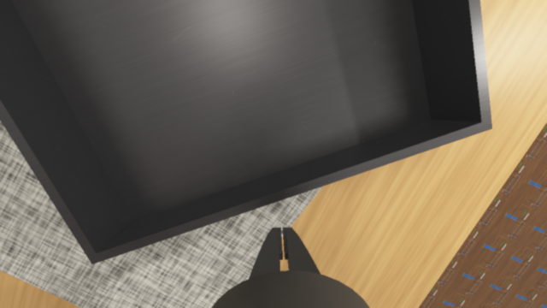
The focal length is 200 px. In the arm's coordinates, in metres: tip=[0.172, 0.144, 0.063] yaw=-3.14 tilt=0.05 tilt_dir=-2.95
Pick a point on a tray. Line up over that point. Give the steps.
Tray: pixel (226, 102)
Spot straight below the gripper: (277, 203)
Offset right in the picture ≈ -0.041 m
Offset up in the picture ≈ 0.091 m
Picture right, in the arm's axes = (cos(yaw), sin(yaw)) = (cos(-3.14), sin(-3.14)) = (-1.000, -0.002)
Picture up, in the arm's axes = (-sin(yaw), cos(yaw)) = (0.002, -1.000)
Move = offset right * picture right + offset up * picture up = -0.041 * (-1.000, -0.002) + 0.091 * (0.002, -1.000) = (0.041, -0.091) m
New position = tip + move = (0.172, 0.144) + (0.041, -0.091) = (0.213, 0.053) m
Distance to move = sqrt(0.041^2 + (-0.091)^2) = 0.100 m
Lined up to begin with (within 0.02 m)? 0.100 >= 0.02, so no
